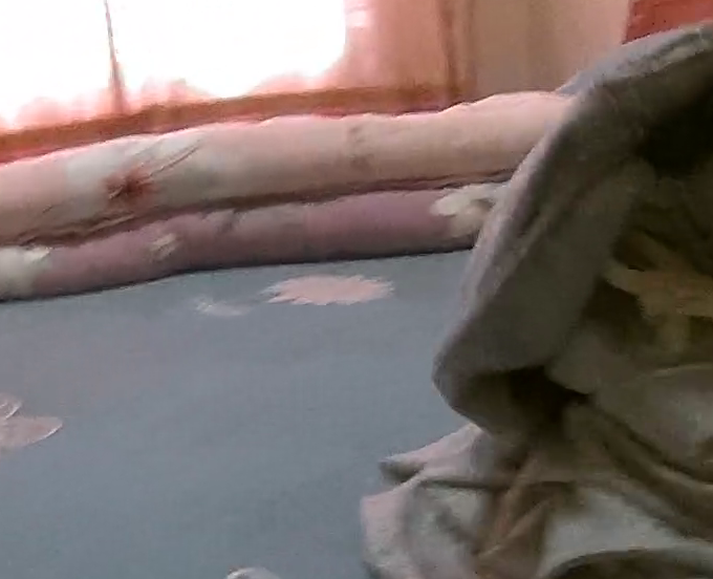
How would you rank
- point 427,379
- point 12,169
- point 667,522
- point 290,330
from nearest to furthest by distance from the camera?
1. point 667,522
2. point 427,379
3. point 290,330
4. point 12,169

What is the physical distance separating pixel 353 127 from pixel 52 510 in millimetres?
794

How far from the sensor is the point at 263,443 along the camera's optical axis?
1.639 feet

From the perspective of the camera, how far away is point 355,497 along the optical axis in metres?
0.426

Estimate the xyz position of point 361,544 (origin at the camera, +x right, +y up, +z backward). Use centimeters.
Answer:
(0.4, -12.7, -37.9)

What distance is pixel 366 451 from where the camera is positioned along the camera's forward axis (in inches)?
18.98

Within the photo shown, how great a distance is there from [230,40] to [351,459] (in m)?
2.136

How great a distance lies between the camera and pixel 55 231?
1022mm

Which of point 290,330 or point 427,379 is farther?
point 290,330

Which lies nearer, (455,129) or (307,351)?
(307,351)

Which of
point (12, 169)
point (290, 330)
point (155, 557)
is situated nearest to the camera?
point (155, 557)

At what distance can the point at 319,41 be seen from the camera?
8.016 feet

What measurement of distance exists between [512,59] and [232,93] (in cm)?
95.4

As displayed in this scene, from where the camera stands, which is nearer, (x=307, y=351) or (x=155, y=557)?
(x=155, y=557)

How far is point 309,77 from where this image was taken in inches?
96.87

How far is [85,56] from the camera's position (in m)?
2.262

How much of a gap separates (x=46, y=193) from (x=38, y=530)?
70.8 cm

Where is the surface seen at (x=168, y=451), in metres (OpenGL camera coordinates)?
(-0.123, -0.106, -0.498)

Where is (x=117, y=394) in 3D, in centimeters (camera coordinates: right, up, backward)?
(-19.3, -8.4, -61.3)

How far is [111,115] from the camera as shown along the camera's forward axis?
2.317 meters

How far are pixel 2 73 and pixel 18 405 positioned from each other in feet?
6.483

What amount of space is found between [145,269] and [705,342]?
90.1cm

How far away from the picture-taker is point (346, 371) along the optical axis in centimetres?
63.5
